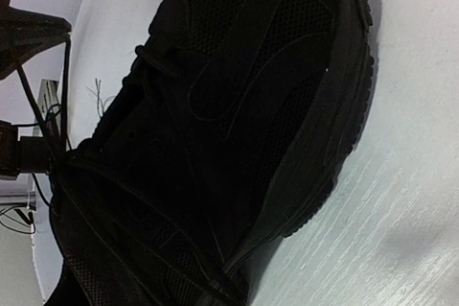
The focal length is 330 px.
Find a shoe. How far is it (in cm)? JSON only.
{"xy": [225, 137], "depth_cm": 11.8}
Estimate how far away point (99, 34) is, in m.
0.39
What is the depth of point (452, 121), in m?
0.12
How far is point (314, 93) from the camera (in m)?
0.12
